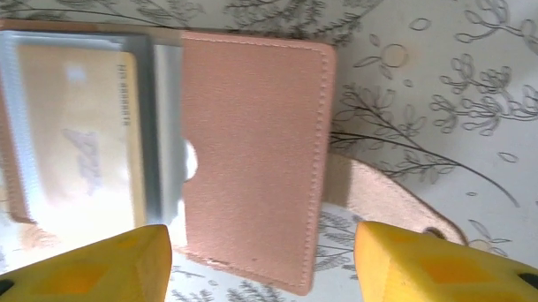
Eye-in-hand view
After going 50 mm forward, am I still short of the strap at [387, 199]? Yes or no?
no
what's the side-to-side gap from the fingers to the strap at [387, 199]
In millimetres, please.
right: 49 mm
